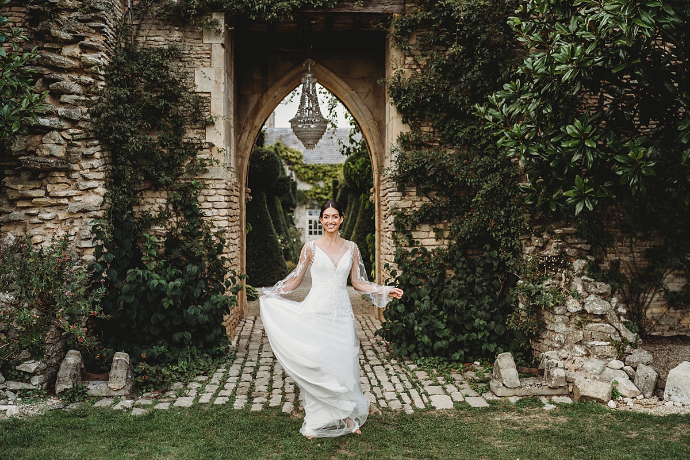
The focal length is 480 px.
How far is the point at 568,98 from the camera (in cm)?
476

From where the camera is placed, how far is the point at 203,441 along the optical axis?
12.4 ft

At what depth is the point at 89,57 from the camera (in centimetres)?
568

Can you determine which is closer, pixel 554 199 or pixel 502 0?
pixel 554 199

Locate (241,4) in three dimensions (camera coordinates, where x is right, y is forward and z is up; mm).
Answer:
(-1424, 6609, 3114)

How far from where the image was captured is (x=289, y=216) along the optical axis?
1958cm

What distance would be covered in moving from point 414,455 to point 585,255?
3.23m

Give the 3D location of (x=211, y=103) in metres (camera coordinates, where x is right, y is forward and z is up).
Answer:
(-1.89, 6.78, 1.79)

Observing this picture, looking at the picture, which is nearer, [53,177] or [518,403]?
[518,403]

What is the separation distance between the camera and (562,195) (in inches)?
183

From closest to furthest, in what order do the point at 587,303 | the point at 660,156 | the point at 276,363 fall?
the point at 660,156
the point at 587,303
the point at 276,363

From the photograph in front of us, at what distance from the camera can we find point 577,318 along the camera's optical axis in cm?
518

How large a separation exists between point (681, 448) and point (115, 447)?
13.9 feet

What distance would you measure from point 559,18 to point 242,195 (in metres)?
5.93

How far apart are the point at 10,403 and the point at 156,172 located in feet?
10.3

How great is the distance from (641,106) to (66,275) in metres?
5.98

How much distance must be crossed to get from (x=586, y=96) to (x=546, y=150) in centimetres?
220

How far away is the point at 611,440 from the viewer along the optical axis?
148 inches

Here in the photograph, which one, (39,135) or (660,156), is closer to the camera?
(660,156)

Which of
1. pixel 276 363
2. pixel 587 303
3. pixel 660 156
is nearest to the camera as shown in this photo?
pixel 660 156

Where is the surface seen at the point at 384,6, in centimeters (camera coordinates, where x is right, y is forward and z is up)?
(57, 692, 324)

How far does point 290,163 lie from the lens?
78.9 ft

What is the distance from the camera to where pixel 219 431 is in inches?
155
